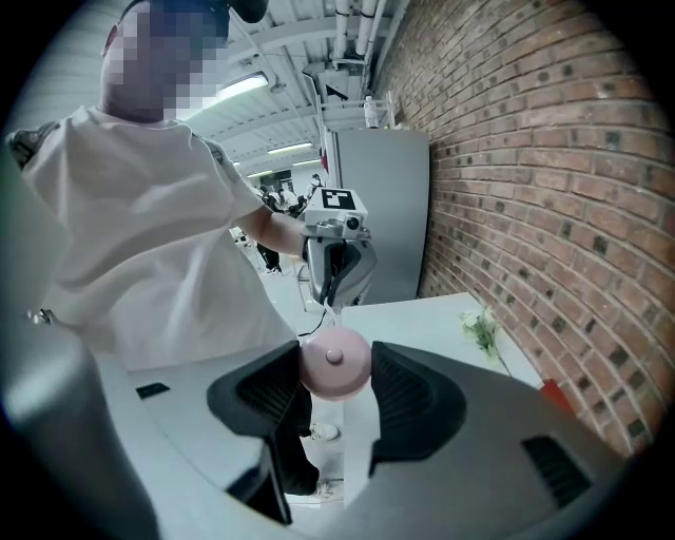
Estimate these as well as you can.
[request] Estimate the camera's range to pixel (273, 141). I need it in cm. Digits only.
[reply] 350.2
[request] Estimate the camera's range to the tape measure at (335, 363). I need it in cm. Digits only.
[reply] 9.1
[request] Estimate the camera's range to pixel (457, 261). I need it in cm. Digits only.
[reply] 70.8
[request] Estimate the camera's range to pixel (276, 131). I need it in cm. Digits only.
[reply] 298.3
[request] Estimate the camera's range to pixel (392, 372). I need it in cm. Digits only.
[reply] 7.1
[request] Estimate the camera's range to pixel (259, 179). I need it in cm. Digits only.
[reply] 422.2
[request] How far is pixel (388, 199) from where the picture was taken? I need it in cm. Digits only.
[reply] 80.8
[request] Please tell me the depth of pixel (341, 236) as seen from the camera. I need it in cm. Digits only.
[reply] 22.6
